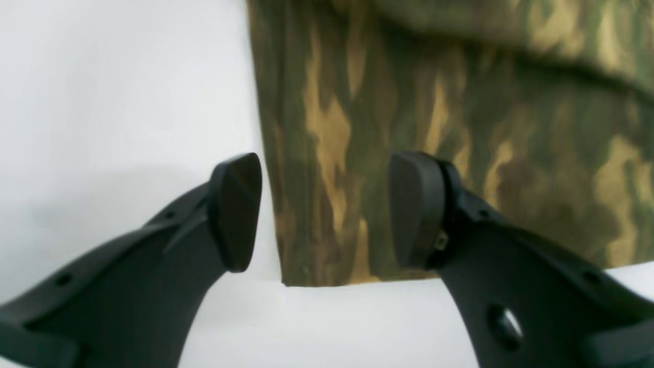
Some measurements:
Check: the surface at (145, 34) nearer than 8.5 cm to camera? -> No
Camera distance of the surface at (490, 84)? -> About 15 cm from the camera.
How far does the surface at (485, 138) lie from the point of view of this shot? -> It's about 15 cm away.
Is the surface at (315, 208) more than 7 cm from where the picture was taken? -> Yes
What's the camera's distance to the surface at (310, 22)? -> I'd say 16 cm.
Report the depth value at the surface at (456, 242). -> 8 cm.
